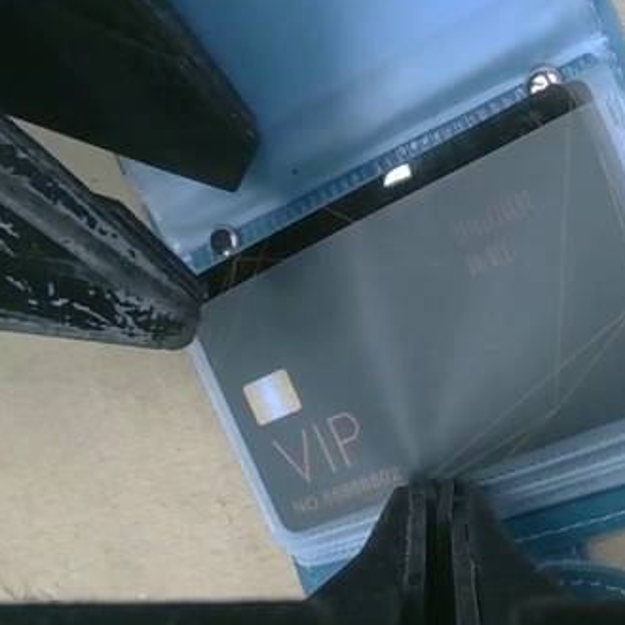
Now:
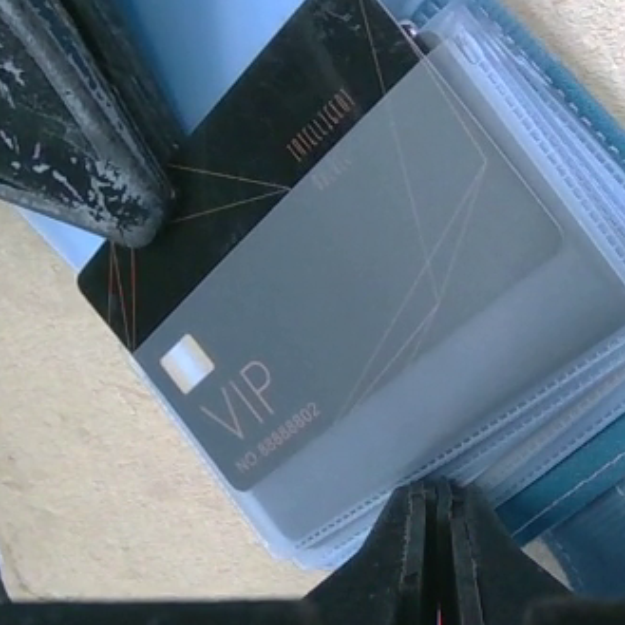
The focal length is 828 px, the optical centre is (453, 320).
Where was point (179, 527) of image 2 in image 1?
[36, 407]
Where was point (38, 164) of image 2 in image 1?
moved
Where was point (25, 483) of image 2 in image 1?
out of view
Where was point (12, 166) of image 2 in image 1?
moved
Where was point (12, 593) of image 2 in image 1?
out of view
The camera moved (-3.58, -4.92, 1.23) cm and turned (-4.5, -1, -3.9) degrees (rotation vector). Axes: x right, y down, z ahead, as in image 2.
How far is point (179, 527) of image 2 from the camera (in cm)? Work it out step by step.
Same point in image 1: (36, 407)
Lens distortion: small
With the camera's turn undone = (36, 407) rotated by (4.5, 1, 3.9) degrees = (53, 314)
Parallax in y = 314 - 527 = -213 px
Pixels from centre = 314 - 320 = -6 px
Depth = (focal length · move down - pixels from centre · move ahead) / parallax = (828 · (-4.92) - (-6) · 1.23) / (-213) = (-4073.76 - (-7.38)) / (-213) = -4066.38 / (-213) = 19.1 cm
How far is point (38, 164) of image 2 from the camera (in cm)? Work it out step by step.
Same point in image 1: it moved, so can't triangulate
Depth by eye ≈ 13.2 cm
